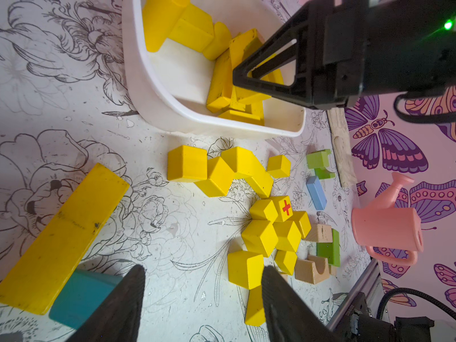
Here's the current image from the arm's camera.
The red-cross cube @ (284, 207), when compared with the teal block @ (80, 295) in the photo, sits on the right.
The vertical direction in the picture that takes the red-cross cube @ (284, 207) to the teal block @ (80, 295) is down.
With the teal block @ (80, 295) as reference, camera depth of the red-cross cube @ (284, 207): farther.
